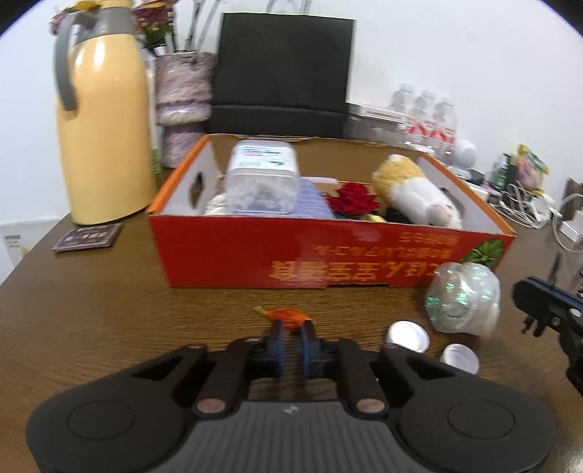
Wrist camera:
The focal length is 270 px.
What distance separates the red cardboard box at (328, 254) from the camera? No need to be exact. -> 19 cm.
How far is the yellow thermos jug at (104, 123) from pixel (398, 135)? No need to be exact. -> 50 cm.
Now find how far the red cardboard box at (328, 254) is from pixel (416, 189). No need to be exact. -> 14 cm.
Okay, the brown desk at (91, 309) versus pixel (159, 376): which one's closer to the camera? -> Pixel (159, 376).
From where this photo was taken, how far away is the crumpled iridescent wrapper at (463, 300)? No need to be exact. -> 16 cm.
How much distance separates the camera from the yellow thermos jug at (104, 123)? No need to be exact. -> 23 cm.
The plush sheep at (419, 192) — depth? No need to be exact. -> 25 cm.
